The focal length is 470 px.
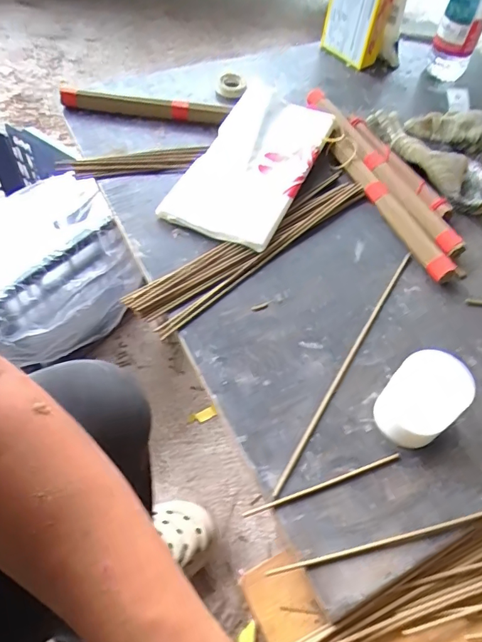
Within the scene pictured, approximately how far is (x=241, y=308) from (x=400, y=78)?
536mm

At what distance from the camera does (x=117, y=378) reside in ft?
1.27

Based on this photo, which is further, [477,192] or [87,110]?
[87,110]

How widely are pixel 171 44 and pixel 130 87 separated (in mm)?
1123

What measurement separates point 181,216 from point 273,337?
0.17m

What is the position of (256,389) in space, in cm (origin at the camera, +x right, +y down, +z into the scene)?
(1.4, 6.0, 41.6)

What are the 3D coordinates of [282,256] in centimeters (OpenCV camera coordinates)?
(4.5, -7.0, 50.2)

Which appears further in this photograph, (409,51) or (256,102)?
(409,51)

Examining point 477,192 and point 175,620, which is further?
point 477,192

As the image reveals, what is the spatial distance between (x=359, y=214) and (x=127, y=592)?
1.460 ft

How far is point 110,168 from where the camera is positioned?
564 millimetres

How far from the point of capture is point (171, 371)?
0.91m

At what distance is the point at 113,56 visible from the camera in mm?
1578

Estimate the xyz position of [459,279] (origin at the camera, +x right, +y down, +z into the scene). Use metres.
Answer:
(0.234, -0.045, 0.502)

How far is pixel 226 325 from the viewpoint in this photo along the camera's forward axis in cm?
45.0

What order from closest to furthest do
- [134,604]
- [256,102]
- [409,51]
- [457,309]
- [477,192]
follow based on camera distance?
[134,604]
[457,309]
[477,192]
[256,102]
[409,51]

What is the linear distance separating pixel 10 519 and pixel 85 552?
0.05 meters

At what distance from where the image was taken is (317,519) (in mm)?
357

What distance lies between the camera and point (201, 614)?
27.5 cm

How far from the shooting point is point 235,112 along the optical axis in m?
0.59

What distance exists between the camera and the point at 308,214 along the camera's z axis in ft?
1.76

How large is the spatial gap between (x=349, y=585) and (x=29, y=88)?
1.67 meters

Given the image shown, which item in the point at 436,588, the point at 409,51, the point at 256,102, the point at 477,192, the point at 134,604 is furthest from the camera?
the point at 409,51
